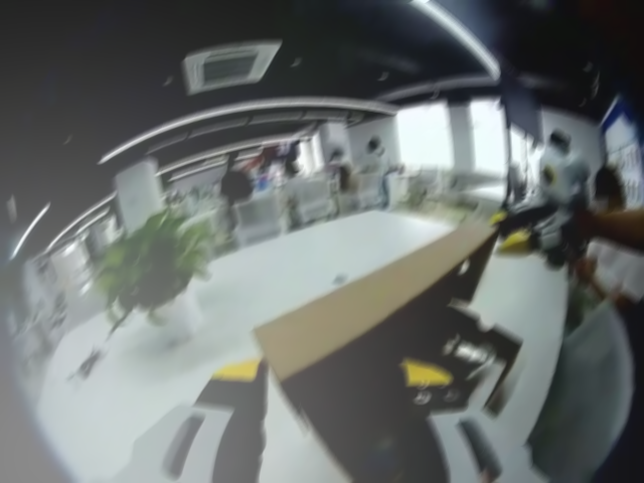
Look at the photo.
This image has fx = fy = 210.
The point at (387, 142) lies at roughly 16.0 ft from the camera.
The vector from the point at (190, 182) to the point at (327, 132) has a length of 14.4 ft.
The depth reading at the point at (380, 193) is 10.3 ft.
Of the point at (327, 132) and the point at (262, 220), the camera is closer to the point at (262, 220).
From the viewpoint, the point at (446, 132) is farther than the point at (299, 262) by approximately 9.1 ft.
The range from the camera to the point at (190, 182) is 16.9 ft.
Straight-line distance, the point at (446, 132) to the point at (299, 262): 15.7 ft.
